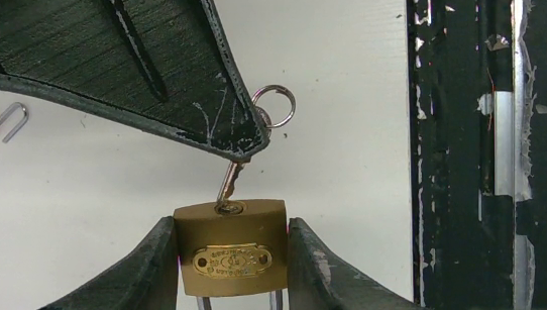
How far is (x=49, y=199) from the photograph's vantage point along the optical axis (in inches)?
17.69

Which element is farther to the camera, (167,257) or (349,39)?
(349,39)

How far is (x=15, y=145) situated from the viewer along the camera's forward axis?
46.1 cm

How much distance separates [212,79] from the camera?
5.07 inches

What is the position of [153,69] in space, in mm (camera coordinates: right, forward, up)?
(-34, 121, 24)

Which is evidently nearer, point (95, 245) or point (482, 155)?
point (482, 155)

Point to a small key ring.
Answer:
(276,107)

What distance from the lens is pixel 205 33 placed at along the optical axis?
0.124 m

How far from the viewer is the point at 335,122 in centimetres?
34.1

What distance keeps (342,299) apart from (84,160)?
405 millimetres

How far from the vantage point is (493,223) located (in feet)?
1.010

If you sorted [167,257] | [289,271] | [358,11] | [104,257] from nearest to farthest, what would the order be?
[167,257] < [289,271] < [358,11] < [104,257]

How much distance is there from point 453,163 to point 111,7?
0.872 feet

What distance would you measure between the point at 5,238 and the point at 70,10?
0.472 m

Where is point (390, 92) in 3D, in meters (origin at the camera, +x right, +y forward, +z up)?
(0.084, 0.325, 0.045)

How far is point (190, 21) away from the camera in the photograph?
0.401 feet

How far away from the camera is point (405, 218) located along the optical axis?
1.080ft
